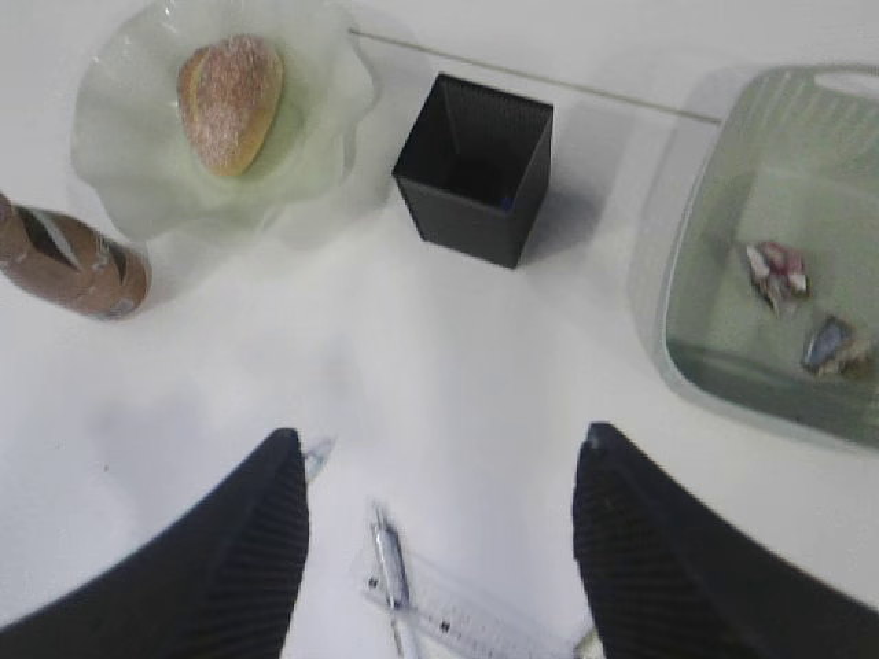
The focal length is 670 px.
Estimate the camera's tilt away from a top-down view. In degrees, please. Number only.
16
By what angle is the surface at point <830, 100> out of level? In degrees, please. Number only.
77
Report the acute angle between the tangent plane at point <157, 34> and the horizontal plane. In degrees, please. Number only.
45
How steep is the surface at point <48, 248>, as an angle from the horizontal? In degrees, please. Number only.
79
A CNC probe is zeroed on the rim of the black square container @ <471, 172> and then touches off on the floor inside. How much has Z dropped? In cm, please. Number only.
9.9
